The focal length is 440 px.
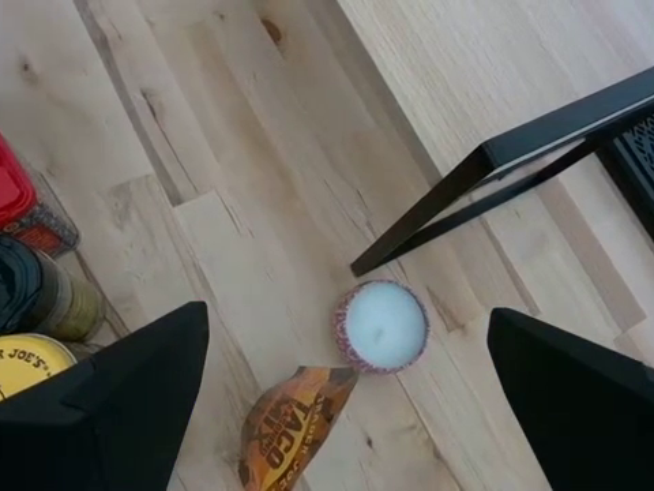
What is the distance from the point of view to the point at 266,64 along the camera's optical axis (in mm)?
357

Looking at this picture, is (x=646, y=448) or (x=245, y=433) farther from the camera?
(x=245, y=433)

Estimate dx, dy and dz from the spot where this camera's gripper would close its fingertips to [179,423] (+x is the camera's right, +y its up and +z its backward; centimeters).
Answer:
(-3.6, -1.7, 2.1)

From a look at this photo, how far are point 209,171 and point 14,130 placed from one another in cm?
13.7

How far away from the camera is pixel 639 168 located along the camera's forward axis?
401mm

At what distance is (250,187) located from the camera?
1.072 feet

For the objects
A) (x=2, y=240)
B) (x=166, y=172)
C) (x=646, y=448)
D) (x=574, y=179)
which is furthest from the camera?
(x=574, y=179)

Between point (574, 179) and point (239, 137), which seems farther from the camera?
point (574, 179)

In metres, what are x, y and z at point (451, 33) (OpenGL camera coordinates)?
(0.060, 0.103, -0.216)

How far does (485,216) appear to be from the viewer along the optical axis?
36.6 cm

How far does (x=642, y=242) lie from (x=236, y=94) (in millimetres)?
371

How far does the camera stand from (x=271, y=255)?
12.48 inches

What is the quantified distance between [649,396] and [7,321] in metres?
0.21

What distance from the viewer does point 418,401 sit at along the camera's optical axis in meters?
0.31

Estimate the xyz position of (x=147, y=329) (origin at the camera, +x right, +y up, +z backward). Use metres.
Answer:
(-0.036, -0.017, -0.086)

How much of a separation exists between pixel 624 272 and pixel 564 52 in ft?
0.77

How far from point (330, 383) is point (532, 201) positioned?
0.855 ft

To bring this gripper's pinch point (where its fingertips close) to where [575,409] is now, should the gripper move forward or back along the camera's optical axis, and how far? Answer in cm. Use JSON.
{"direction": "back", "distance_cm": 3.1}

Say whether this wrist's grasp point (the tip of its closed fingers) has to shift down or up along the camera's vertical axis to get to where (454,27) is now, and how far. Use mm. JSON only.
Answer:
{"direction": "up", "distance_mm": 125}

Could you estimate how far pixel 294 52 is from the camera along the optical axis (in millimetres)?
367

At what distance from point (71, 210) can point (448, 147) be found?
0.25 meters

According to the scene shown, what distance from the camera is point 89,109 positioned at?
315 mm

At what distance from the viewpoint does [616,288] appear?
0.38 meters

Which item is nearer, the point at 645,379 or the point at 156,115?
the point at 645,379

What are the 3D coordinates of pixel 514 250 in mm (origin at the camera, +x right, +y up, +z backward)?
(152, -4, -364)

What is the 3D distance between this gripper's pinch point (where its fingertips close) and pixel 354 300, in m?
0.18

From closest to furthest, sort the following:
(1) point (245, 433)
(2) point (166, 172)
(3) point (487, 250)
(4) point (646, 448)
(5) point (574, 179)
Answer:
(4) point (646, 448)
(1) point (245, 433)
(2) point (166, 172)
(3) point (487, 250)
(5) point (574, 179)
